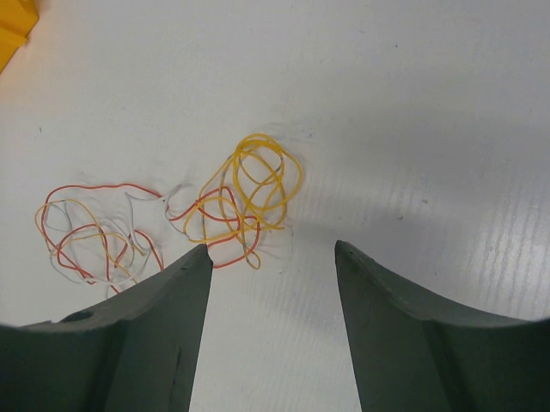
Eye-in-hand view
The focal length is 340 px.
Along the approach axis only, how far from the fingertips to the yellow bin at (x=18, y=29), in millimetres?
About 300 mm
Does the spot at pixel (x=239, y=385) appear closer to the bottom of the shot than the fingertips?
Yes
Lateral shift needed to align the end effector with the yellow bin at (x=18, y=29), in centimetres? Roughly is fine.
28 cm to the left
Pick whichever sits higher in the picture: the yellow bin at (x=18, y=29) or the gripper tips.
The yellow bin at (x=18, y=29)
